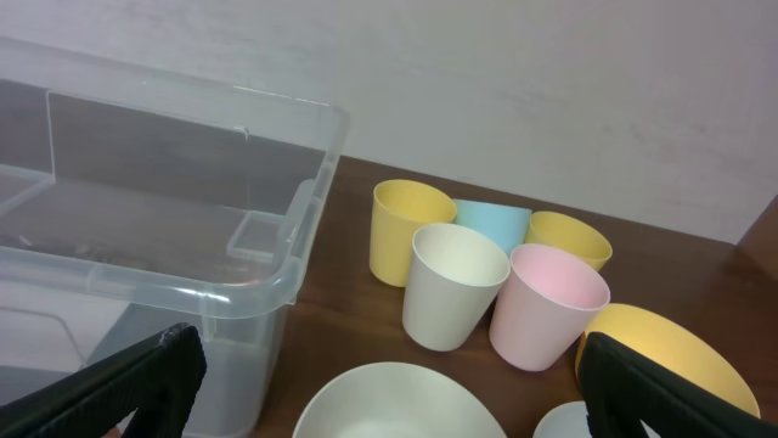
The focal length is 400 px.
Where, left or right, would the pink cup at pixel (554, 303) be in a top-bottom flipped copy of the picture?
Right
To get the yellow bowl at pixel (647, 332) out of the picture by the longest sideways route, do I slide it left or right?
Left
